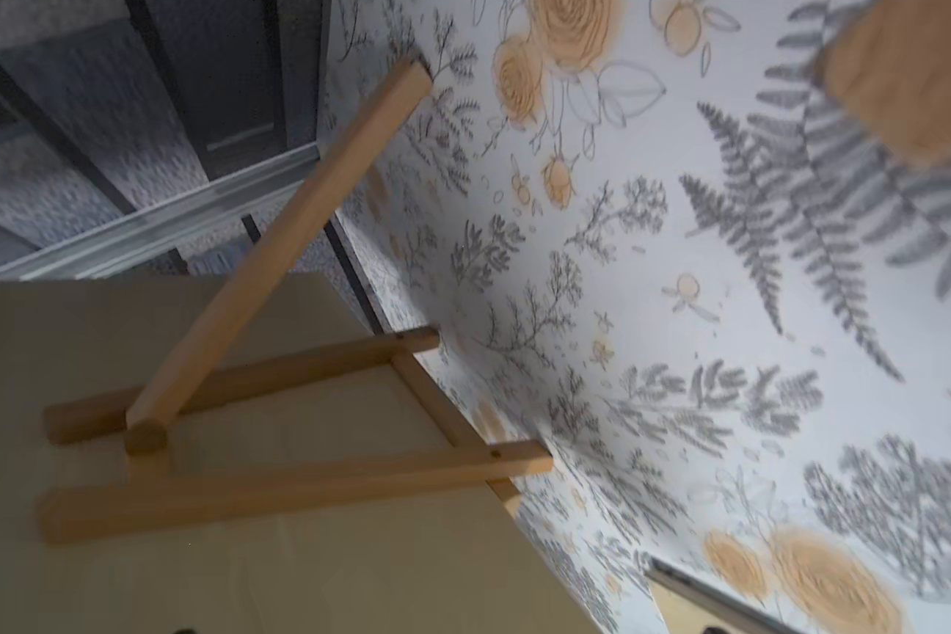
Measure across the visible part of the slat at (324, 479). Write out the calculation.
Real size ≈ 26.8 cm
Endpoints: (37, 519), (545, 449)
Size in the image = √((545 - 37)² + (519 - 449)²) = 513 px
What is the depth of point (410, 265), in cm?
40.0
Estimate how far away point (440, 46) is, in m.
0.223
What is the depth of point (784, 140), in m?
0.114
